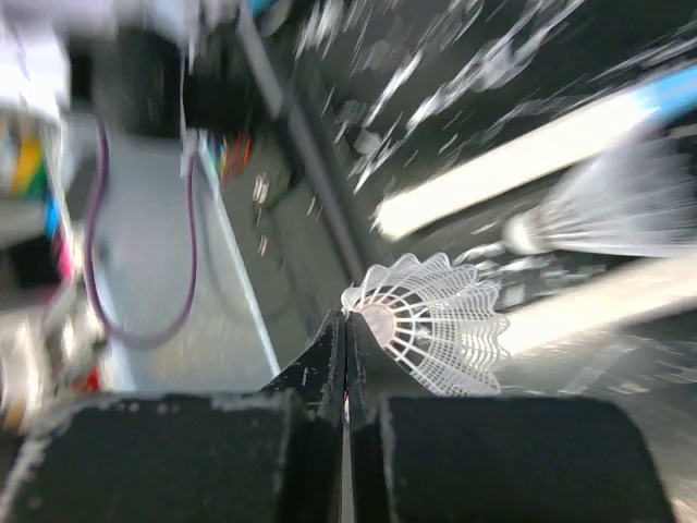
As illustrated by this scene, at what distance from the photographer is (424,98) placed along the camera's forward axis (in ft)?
0.978

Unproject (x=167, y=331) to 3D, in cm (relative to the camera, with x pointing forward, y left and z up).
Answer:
(55.0, 24.1, -8.5)

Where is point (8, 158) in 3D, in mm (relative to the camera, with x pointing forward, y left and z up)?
(1718, 1405, 439)

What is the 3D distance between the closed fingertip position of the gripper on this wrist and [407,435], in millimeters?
117

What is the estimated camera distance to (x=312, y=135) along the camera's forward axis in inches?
14.54

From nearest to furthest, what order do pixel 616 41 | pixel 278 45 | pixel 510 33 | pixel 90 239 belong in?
pixel 616 41
pixel 510 33
pixel 278 45
pixel 90 239

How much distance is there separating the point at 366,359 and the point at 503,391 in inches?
8.47

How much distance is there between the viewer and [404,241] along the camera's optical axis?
1.043 feet

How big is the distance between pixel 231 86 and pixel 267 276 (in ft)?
0.580

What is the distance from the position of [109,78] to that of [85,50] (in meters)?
0.023

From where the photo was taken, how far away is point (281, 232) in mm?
395

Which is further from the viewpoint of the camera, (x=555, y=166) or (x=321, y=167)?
(x=321, y=167)

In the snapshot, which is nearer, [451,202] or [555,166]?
[555,166]

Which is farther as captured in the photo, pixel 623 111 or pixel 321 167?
pixel 321 167

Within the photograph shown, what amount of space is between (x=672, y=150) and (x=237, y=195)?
1.144 ft

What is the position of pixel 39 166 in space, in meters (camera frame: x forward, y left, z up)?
(1.797, 1.334, 0.426)

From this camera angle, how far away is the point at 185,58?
0.321 m

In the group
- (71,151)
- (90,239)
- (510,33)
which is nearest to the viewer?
(510,33)

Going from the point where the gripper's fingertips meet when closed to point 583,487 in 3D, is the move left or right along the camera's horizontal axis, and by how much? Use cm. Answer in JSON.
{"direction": "right", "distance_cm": 1.8}

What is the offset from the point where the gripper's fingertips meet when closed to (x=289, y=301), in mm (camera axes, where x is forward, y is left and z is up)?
(248, 57, -13)

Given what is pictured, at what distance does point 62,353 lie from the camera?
78.3 centimetres

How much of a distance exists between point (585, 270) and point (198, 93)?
1.032ft

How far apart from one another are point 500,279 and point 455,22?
172 mm

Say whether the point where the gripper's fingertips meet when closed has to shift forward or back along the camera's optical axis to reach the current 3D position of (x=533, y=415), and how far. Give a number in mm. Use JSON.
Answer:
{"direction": "back", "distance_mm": 116}

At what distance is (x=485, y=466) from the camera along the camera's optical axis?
0.031 m

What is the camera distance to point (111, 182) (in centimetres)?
61.6

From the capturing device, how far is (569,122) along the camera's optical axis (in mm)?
220
